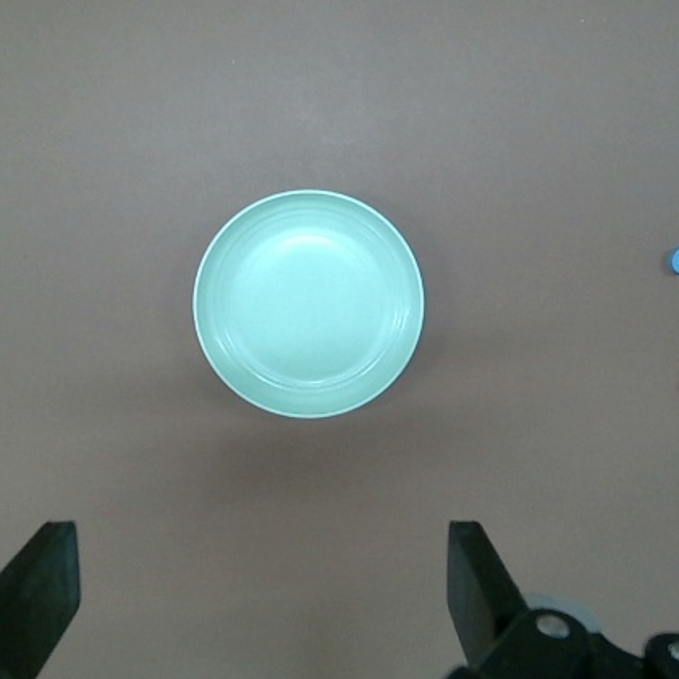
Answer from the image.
For the fingers to line up with the green plate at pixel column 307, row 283, the hand should shift 1.3 centimeters right.
The forward offset of the green plate from the gripper's fingertips along the approach axis is 39.4 centimeters.
In the wrist camera image, the vertical offset of the green plate from the gripper's pointing line is 4.0 centimeters up.
